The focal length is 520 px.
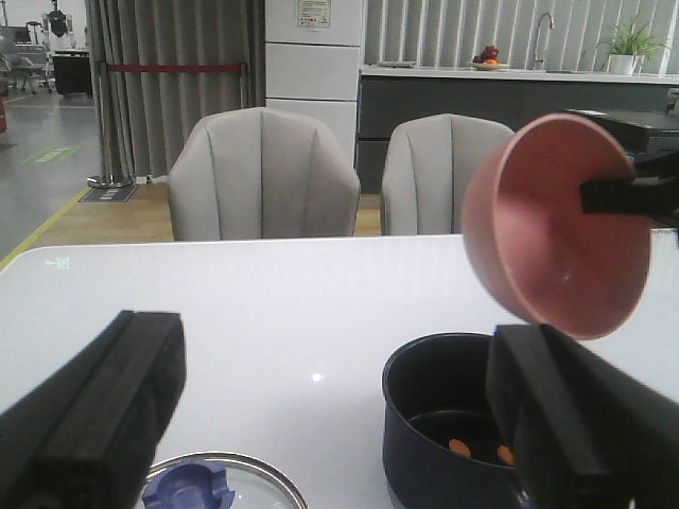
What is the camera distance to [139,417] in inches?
3.08

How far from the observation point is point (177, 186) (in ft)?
4.210

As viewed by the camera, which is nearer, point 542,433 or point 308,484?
point 542,433

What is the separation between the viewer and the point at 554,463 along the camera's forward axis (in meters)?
0.070

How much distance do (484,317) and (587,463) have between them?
0.678 meters

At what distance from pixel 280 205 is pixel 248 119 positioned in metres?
0.252

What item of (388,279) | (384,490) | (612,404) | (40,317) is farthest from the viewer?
(388,279)

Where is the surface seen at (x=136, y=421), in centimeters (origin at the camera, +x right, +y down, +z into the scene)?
(-3.0, 2.8, 7.7)

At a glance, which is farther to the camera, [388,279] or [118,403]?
[388,279]

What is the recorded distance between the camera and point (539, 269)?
328mm

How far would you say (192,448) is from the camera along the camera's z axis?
466 mm

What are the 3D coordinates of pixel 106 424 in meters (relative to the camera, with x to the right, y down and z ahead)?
(-0.031, 0.026, 0.070)

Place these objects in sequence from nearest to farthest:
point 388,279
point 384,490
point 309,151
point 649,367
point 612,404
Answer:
point 612,404
point 384,490
point 649,367
point 388,279
point 309,151

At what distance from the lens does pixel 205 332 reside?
64.9 centimetres

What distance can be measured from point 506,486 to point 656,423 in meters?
0.324

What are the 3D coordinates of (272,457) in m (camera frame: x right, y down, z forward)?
(-0.060, 0.198, 0.458)

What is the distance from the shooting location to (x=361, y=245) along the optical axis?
0.948 metres

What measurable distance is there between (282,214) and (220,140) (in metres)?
0.259

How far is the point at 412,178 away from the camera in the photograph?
1424mm

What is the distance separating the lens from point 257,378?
0.566 m

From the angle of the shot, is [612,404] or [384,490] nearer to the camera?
[612,404]

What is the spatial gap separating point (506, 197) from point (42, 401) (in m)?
0.304

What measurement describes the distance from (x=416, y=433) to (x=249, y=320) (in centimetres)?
35.8
